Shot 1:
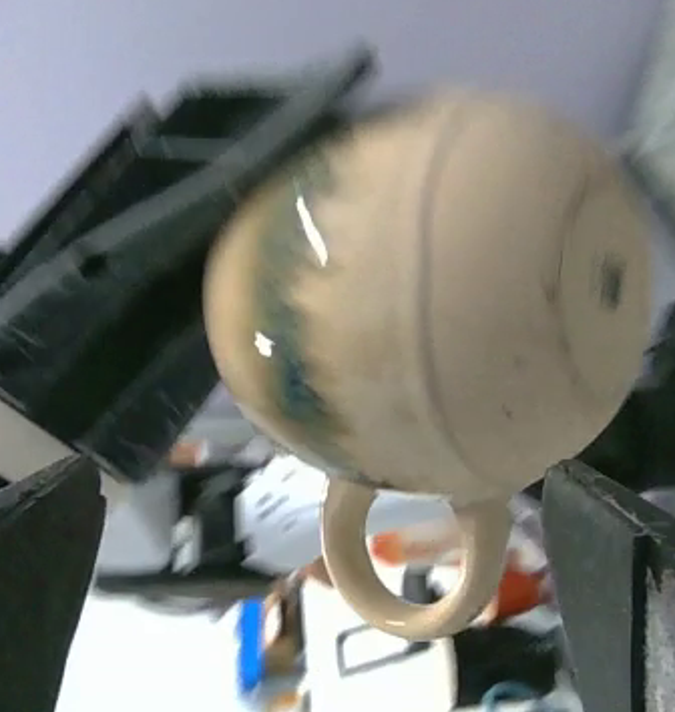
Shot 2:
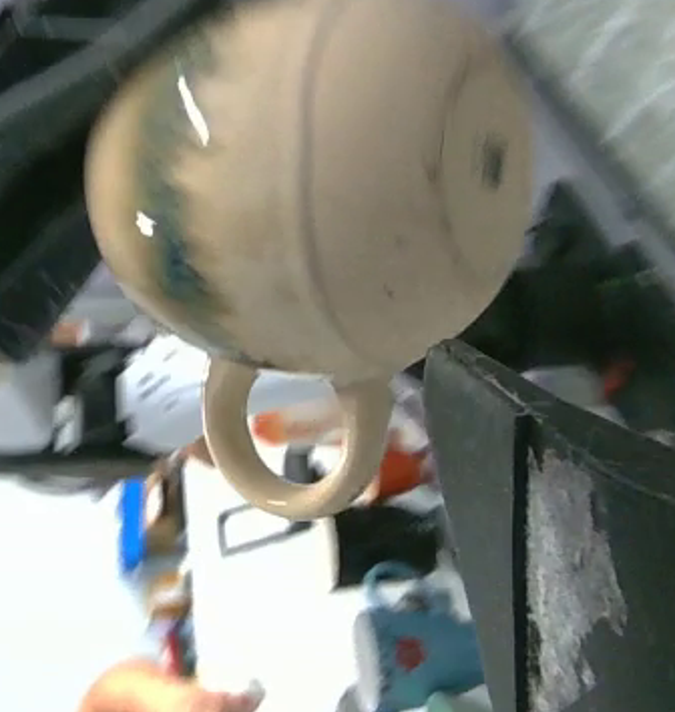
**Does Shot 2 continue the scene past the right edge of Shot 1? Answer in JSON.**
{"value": "yes"}

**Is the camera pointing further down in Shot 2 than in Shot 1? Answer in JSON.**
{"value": "yes"}

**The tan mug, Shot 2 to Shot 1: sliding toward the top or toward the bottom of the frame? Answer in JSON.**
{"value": "toward the bottom"}

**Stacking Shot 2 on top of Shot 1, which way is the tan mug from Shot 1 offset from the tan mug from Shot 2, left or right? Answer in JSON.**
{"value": "right"}

